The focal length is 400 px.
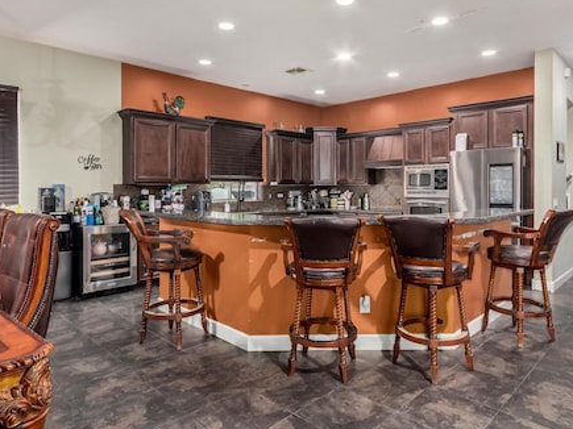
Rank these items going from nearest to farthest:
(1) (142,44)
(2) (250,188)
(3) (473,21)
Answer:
(3) (473,21) < (1) (142,44) < (2) (250,188)

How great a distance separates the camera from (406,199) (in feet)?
20.1

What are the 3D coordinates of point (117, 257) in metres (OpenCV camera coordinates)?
(-2.02, 0.50, 5.03)

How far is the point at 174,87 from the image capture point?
586 cm

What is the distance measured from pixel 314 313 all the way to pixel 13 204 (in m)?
3.61

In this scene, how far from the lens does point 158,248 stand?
3.90 m

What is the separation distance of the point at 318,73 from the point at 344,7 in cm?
213

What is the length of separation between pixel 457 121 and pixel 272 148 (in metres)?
3.03

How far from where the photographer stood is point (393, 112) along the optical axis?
271 inches

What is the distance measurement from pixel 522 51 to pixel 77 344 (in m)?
5.54

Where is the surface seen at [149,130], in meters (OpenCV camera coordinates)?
(-1.77, -1.10, 5.28)

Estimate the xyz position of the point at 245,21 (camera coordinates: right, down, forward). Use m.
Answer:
(-0.40, -1.93, 3.93)

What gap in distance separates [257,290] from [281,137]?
13.9 feet

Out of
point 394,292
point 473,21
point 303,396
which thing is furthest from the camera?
point 473,21

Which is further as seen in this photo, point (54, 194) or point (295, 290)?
point (54, 194)

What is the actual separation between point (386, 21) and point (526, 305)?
3.30m

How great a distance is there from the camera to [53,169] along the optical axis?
4.86 metres

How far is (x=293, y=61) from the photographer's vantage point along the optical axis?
5154 millimetres

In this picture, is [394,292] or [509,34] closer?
[394,292]

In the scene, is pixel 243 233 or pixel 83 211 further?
pixel 83 211

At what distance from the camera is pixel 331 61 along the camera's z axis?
5.12 meters

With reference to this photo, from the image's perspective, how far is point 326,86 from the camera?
6.44m

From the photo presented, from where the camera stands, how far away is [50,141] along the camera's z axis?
4.83m
